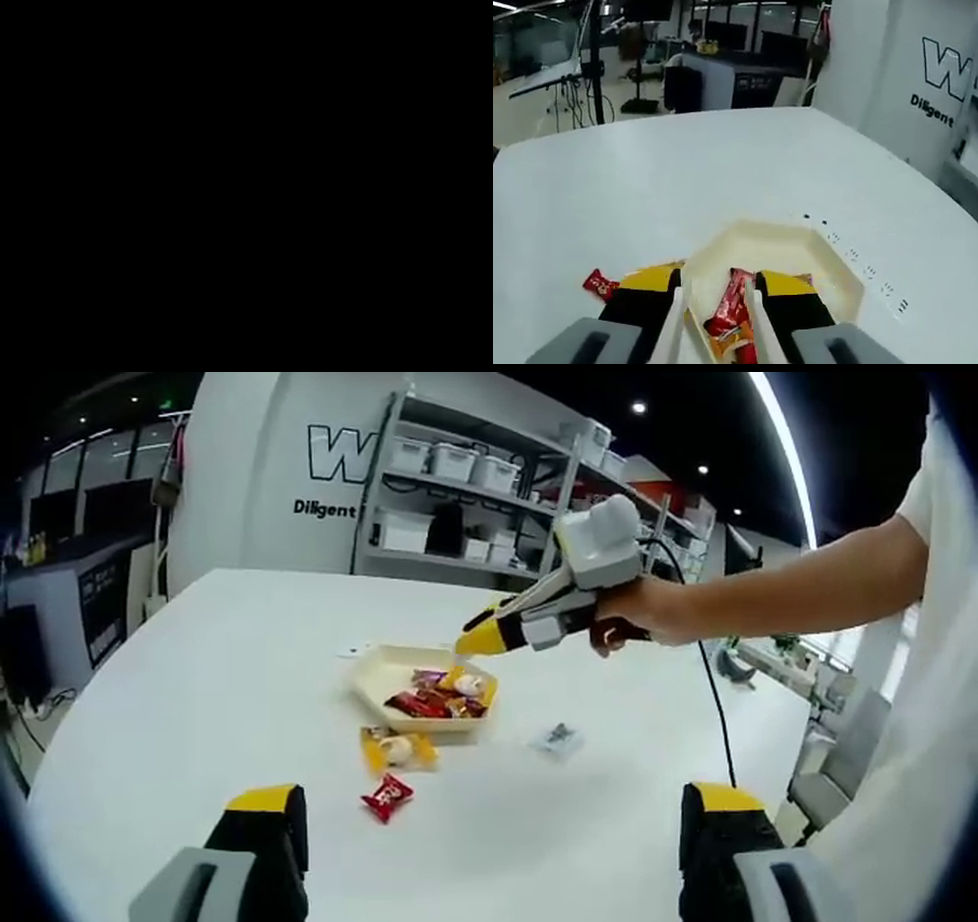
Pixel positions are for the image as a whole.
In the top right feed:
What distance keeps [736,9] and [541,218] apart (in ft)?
16.312

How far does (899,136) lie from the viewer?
6.358 feet

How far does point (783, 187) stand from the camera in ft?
1.437

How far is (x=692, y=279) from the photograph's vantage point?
0.239 m

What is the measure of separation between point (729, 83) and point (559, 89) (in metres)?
2.709

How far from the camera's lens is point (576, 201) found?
0.308 meters

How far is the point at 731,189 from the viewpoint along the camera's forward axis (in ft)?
1.341

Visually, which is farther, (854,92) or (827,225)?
(854,92)

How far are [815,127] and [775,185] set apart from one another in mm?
438

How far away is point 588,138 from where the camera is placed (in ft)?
1.535

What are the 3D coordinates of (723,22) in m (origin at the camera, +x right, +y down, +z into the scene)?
(-0.105, -1.949, 2.320)

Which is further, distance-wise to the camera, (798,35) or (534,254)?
(798,35)

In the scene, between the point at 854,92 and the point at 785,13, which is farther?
the point at 785,13

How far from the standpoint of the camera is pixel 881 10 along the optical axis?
142.3cm

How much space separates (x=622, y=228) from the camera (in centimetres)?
29.2

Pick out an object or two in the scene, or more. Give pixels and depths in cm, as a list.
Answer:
- floor (532, 118): 208.2 cm
- container (831, 265): 27.5 cm

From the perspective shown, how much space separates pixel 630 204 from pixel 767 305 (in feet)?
1.009

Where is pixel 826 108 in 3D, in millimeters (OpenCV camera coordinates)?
(1045, -812, 2358)
